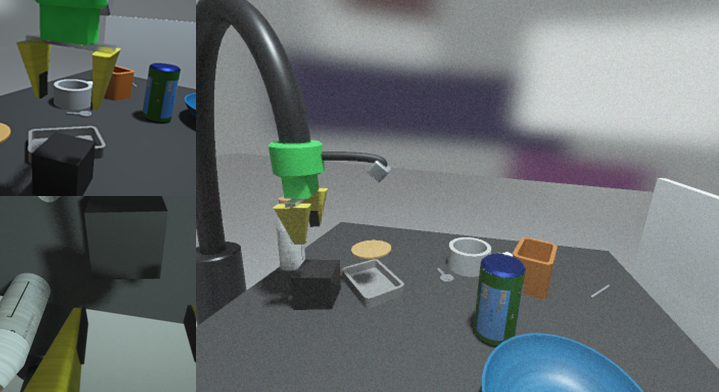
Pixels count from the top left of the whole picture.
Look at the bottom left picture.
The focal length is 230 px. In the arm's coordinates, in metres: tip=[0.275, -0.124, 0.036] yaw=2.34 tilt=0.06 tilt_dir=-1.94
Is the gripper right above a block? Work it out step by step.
Block: at (126, 236)
Spot straight below the gripper: (132, 257)
Offset right in the picture: about -0.005 m
Offset up in the picture: about 0.019 m
Picture right, in the arm's axes = (cos(yaw), sin(yaw)) = (cos(2.34), sin(2.34)) = (-0.696, 0.718)
Picture up, in the arm's axes = (-sin(yaw), cos(yaw)) = (-0.718, -0.696)
Move = offset right * picture right + offset up * picture up = -0.005 * (-0.696, 0.718) + 0.019 * (-0.718, -0.696) = (-0.010, -0.017) m
Goal = tip + move = (0.275, -0.124) + (-0.010, -0.017) = (0.265, -0.141) m
Length of the move = sqrt((-0.010)^2 + (-0.017)^2) = 0.01972 m
Lined up (within 0.02 m)? 0.01972 < 0.02, so yes
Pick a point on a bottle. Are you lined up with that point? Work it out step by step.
Bottle: at (7, 335)
Spot straight below the gripper: (132, 257)
Offset right in the picture: about -0.110 m
Offset up in the picture: about -0.058 m
Picture right, in the arm's axes = (cos(yaw), sin(yaw)) = (cos(2.34), sin(2.34)) = (-0.696, 0.718)
Picture up, in the arm's axes = (-sin(yaw), cos(yaw)) = (-0.718, -0.696)
Move = offset right * picture right + offset up * picture up = -0.110 * (-0.696, 0.718) + (-0.058) * (-0.718, -0.696) = (0.118, -0.039) m
Goal = tip + move = (0.275, -0.124) + (0.118, -0.039) = (0.393, -0.163) m
Length of the move = sqrt(0.118^2 + (-0.039)^2) = 0.124 m
Lined up (within 0.02 m)? 0.124 >= 0.02, so no
